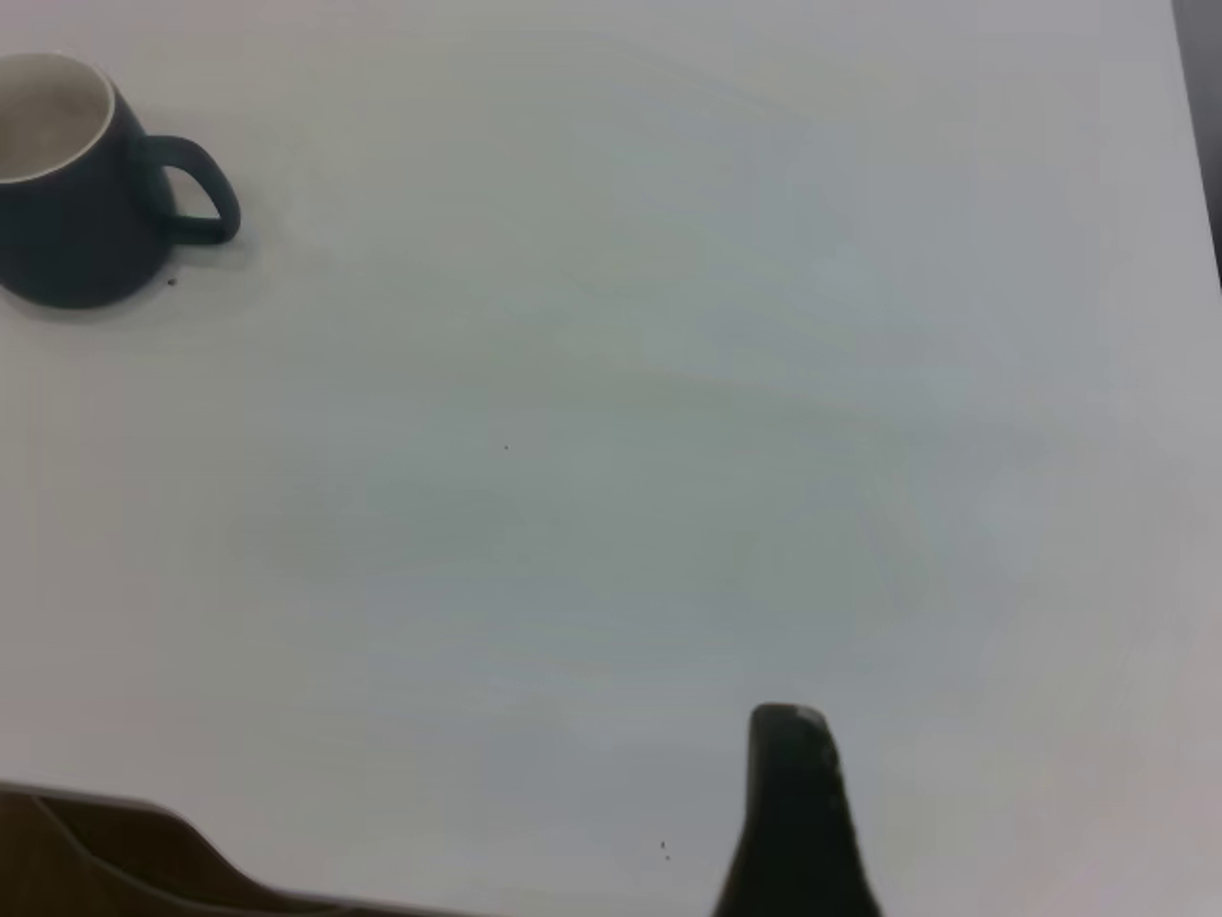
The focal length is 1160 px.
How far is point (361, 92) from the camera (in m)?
0.639
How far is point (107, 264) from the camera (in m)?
0.542
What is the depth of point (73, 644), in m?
0.483
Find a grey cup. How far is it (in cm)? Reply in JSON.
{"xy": [75, 190], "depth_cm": 49.9}
